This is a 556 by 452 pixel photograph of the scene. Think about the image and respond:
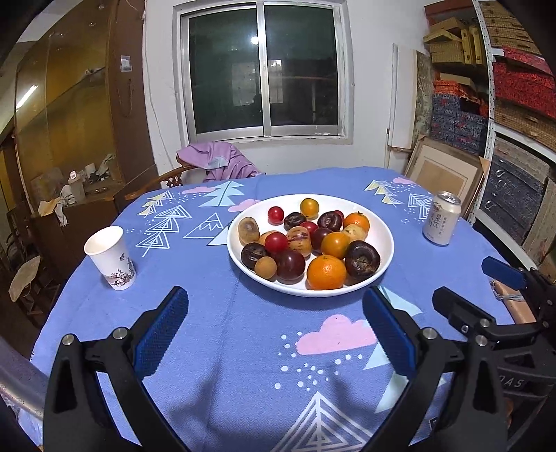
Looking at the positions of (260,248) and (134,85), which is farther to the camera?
(134,85)

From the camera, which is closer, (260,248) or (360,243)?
(360,243)

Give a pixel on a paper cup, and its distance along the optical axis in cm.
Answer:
(111, 257), 23.8 cm

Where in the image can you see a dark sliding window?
(262, 69)

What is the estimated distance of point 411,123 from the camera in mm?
1217

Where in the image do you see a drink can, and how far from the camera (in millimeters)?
(441, 219), 297 millimeters

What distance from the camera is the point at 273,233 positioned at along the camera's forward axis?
28.4 cm

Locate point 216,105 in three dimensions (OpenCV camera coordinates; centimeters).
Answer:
(-41.5, -87.7, 129.6)

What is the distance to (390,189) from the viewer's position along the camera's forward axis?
0.52m

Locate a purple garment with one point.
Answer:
[222,163]

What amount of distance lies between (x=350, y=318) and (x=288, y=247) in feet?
0.41

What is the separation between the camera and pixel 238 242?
331 millimetres

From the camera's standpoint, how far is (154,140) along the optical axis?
121.5 cm

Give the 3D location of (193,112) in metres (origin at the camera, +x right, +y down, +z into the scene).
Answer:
(-0.580, -0.831, 1.281)

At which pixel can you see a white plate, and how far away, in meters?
(386, 243), 0.297 meters

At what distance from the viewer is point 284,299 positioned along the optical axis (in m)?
0.26

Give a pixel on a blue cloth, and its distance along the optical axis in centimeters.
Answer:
(243, 341), 21.1 centimeters

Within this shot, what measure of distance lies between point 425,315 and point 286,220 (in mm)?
268

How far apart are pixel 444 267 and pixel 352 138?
1305mm

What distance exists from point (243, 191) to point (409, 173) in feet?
4.53

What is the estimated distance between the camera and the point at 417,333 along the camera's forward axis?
0.06m

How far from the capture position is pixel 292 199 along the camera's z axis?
428 millimetres

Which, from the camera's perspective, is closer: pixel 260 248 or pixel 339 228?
pixel 260 248
